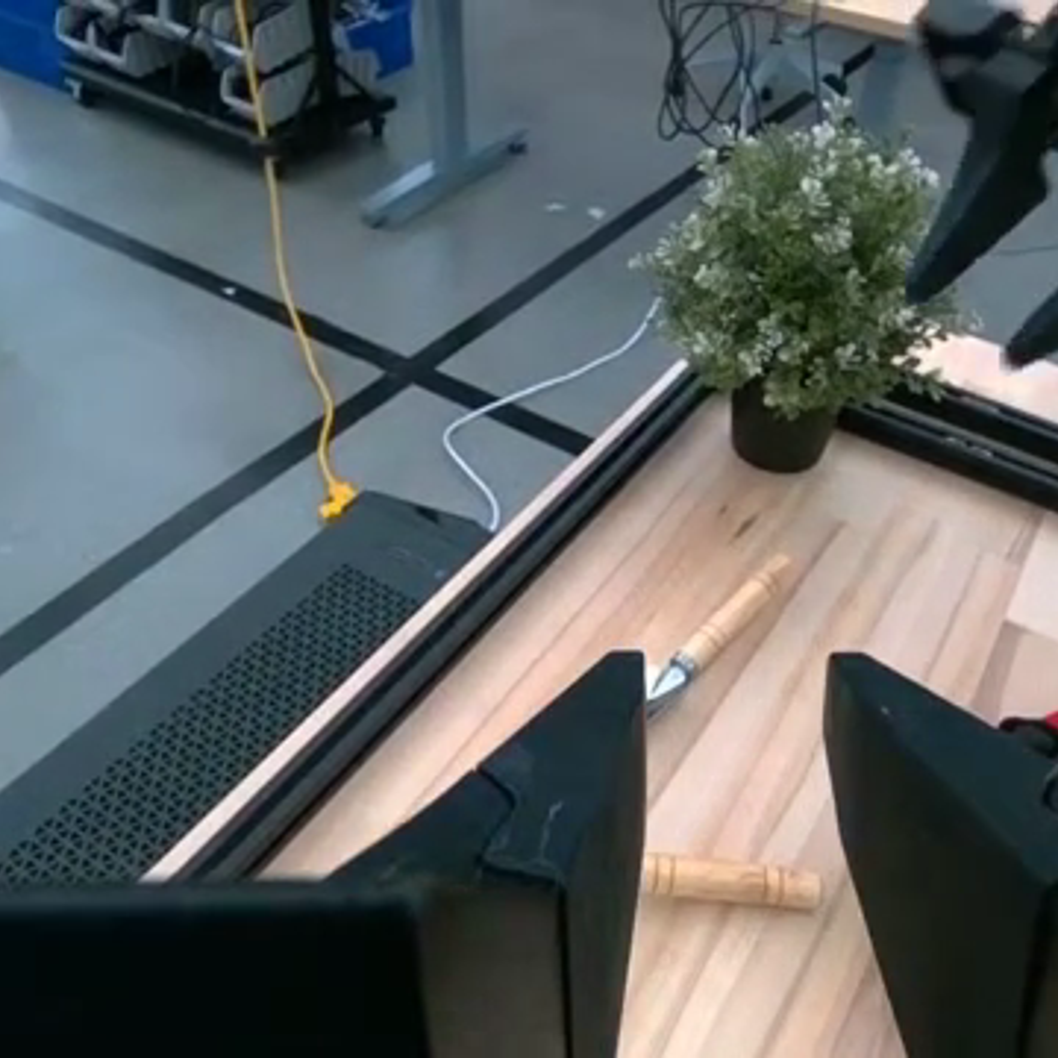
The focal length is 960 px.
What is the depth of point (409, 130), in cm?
307.9
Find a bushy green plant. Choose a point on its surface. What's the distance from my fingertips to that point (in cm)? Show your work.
Where the fingertips would meet: pixel (742, 704), depth ≈ 11.0 cm
Bushy green plant: pixel (780, 263), depth ≈ 51.9 cm
Ahead = object depth - fingertip depth = 51.9 - 11.0 = 40.9 cm
Right of the fingertips ≈ 5.9 cm
Down from the fingertips ≈ -16.9 cm
Total distance = sqrt(ahead^2 + right^2 + down^2) = sqrt(40.9^2 + 5.9^2 + (-16.9)^2) = 44.6 cm
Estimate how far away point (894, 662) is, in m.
0.537
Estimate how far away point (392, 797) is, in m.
0.452
